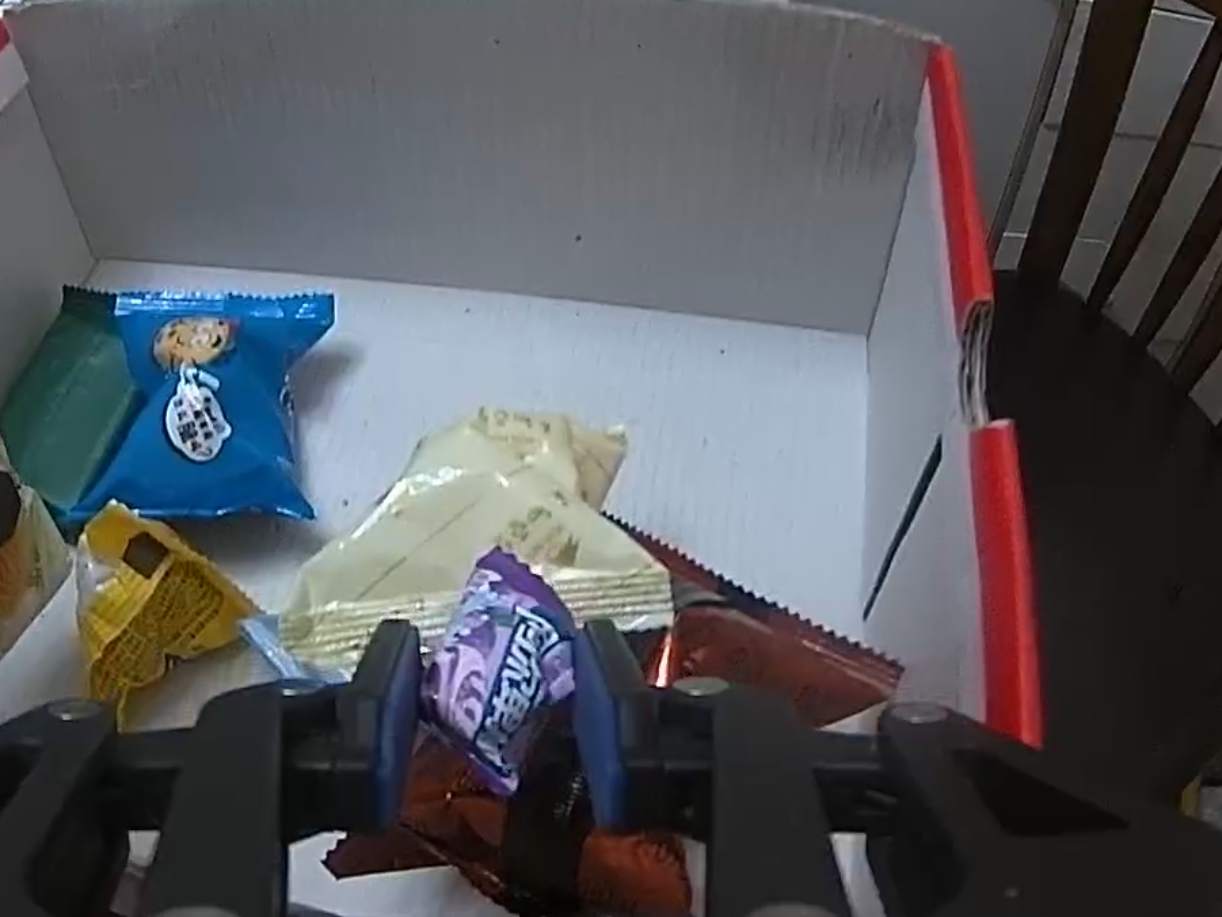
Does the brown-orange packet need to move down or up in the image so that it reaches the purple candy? Up
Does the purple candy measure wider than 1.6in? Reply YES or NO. NO
